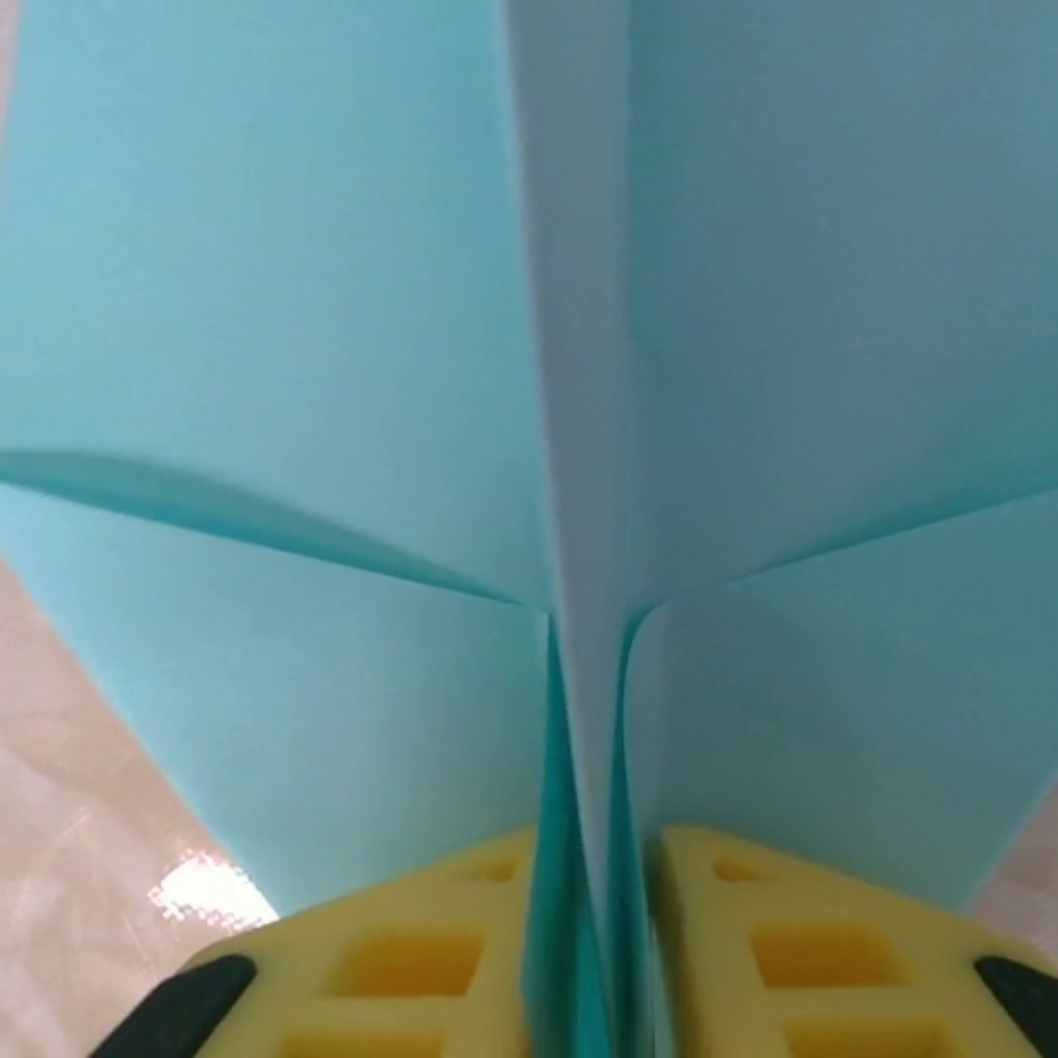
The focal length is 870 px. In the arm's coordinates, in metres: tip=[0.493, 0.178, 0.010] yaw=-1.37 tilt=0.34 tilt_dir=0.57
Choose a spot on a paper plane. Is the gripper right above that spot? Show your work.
Paper plane: pixel (856, 331)
Going straight down, the gripper lands at: (619, 865)
Error right in the picture ~ 0.023 m
Error up in the picture ~ 0.057 m
Picture right, in the arm's axes = (cos(yaw), sin(yaw)) = (cos(-1.37), sin(-1.37)) = (0.199, -0.980)
Picture up, in the arm's axes = (-sin(yaw), cos(yaw)) = (0.980, 0.199)
Move = error right * picture right + error up * picture up = 0.023 * (0.199, -0.980) + 0.057 * (0.980, 0.199) = (0.060, -0.011) m
Goal = tip + move = (0.493, 0.178) + (0.060, -0.011) = (0.553, 0.167) m
Distance to move = sqrt(0.060**2 + (-0.011)**2) = 0.061 m
Lined up (within 0.02 m)? 0.061 >= 0.02, so no
